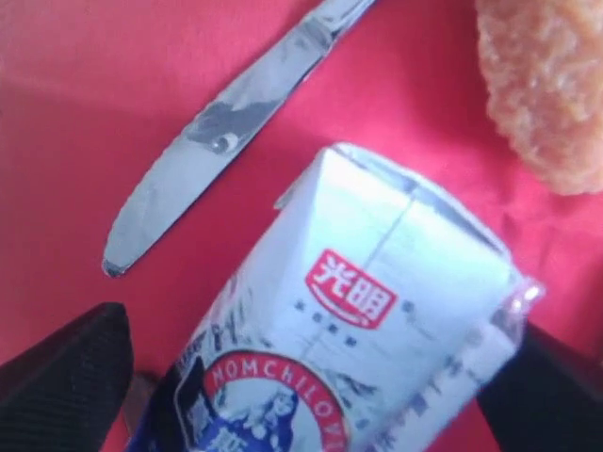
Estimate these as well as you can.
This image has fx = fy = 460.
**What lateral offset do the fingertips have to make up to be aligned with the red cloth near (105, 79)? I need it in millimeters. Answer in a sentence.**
Measured sideways from the fingers, the position of the red cloth near (105, 79) is 59 millimeters to the left.

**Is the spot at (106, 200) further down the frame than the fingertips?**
No.

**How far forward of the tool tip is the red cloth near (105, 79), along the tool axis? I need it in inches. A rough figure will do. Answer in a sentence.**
The approach-axis offset between the TCP and the red cloth near (105, 79) is 2 inches.

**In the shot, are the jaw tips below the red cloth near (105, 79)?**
Yes.

